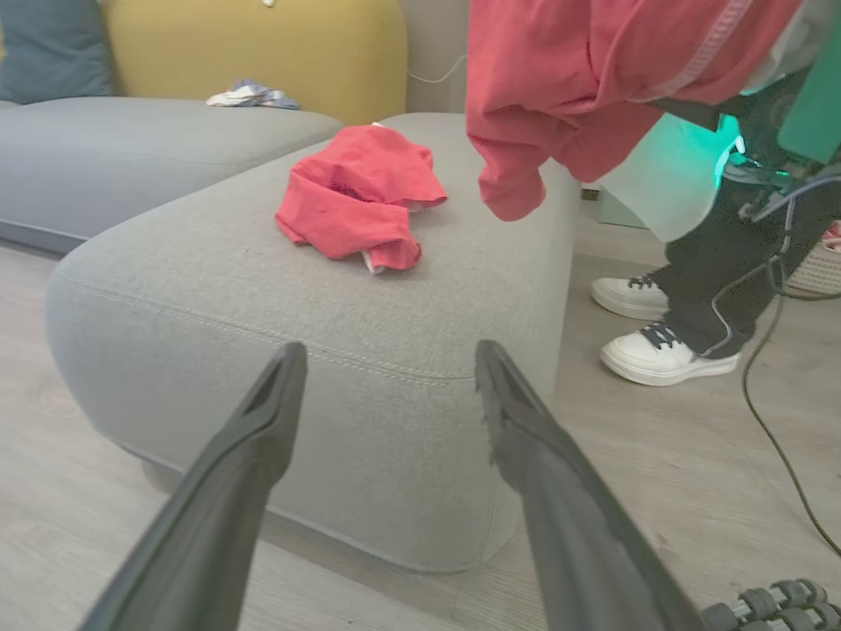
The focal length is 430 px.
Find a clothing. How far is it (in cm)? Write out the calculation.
Position in the image: (365, 178)
Opposite edges: (295, 165), (408, 214)
Apparent size = sqrt((408 - 295)^2 + (214 - 165)^2) = 123 px
Physical size: about 12.3 cm
Depth = focal length * physical size / apparent size = 430 * 12.3 / 123 = 43.0 cm
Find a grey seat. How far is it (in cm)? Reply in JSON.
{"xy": [53, 167], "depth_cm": 99.4}
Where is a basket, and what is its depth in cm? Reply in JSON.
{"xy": [837, 268], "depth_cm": 111.1}
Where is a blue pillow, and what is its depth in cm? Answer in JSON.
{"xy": [53, 33], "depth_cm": 137.1}
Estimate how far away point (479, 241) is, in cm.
47.0
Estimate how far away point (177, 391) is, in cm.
41.3
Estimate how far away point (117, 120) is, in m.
1.075
